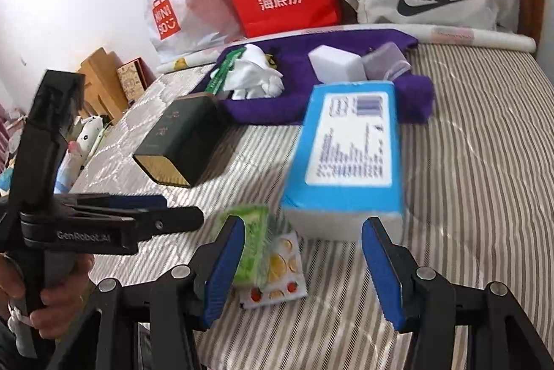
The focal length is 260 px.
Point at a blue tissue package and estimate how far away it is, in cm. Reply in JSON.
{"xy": [345, 170], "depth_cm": 19.4}
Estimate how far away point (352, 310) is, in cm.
17.7
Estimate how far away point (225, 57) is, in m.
0.48
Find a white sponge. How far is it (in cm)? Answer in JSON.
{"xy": [334, 65], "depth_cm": 31.3}
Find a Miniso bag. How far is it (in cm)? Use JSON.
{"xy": [188, 17], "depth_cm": 49.5}
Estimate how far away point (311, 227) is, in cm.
20.1
